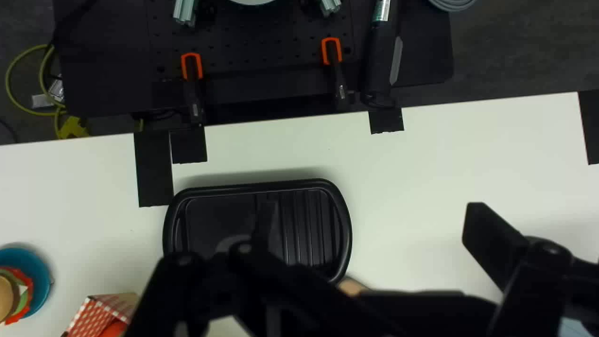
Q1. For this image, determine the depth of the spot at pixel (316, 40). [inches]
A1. approx. 20.7 inches

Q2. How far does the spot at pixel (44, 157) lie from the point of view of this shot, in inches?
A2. approx. 19.4 inches

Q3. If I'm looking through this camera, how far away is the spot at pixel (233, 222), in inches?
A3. approx. 19.7 inches

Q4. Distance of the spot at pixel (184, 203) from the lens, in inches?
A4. approx. 19.0 inches

